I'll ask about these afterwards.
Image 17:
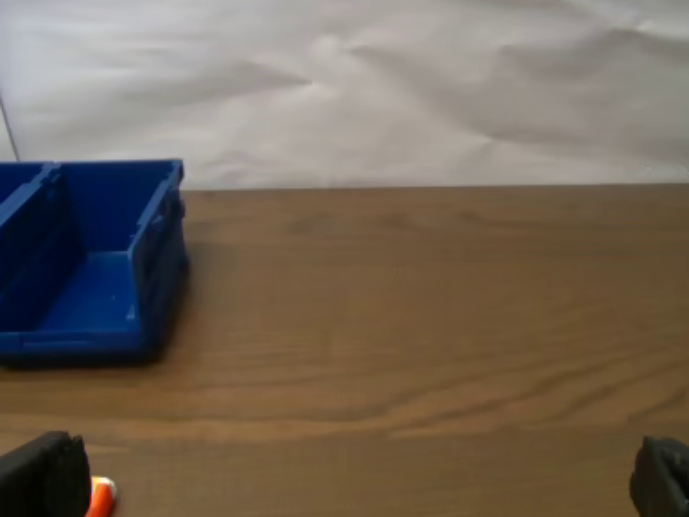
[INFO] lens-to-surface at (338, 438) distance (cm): 32
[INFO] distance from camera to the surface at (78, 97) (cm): 53
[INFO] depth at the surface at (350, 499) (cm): 29
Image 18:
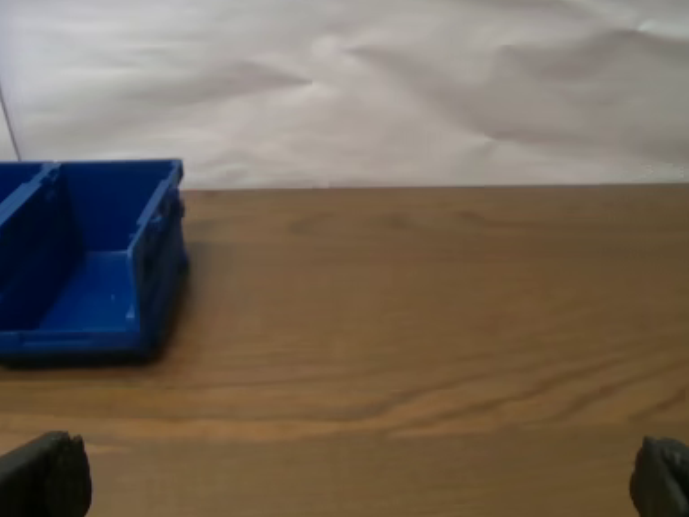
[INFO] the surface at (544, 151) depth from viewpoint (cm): 59
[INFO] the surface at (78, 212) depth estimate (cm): 47
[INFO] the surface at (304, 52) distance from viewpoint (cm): 52
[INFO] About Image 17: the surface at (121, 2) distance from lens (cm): 49
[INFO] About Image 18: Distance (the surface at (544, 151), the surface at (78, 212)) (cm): 43
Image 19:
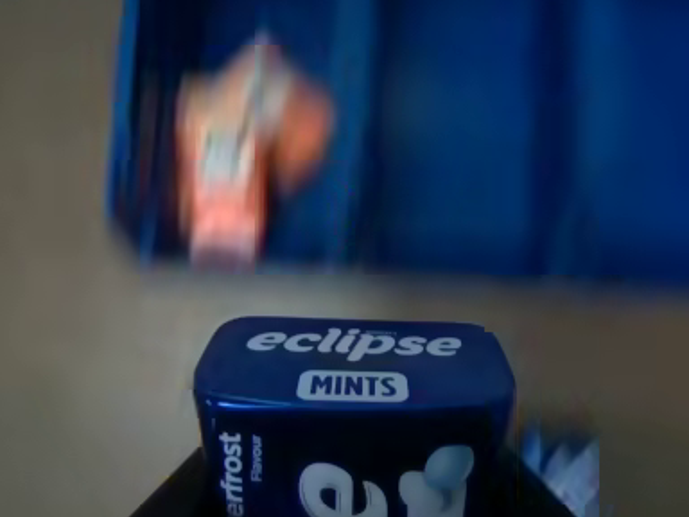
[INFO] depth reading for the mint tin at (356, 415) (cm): 6
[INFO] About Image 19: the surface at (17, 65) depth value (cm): 33
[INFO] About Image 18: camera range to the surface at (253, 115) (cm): 55
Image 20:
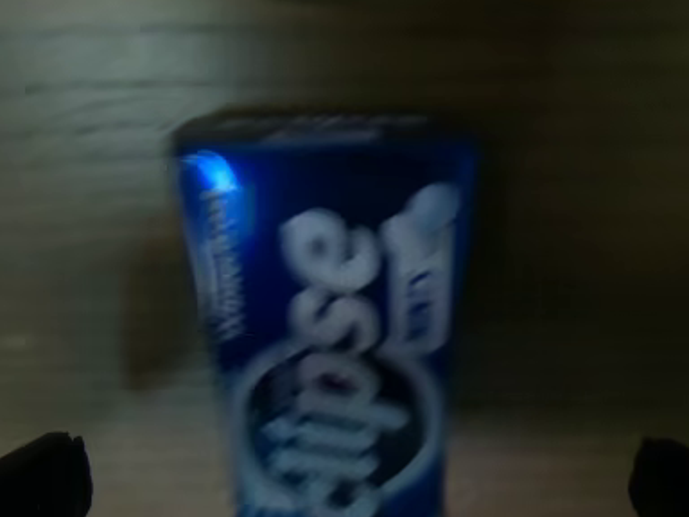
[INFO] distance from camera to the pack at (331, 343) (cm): 8
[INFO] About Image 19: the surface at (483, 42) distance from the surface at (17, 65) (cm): 26
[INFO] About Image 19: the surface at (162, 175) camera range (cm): 26
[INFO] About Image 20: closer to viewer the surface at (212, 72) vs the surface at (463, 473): surface at (212, 72)
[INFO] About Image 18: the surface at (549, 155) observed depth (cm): 59
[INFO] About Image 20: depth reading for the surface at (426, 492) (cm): 9
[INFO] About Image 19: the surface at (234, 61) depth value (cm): 30
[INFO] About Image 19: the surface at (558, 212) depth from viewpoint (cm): 29
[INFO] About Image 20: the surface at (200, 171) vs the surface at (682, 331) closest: surface at (200, 171)
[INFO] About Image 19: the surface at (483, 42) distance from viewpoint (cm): 31
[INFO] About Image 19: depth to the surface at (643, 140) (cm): 30
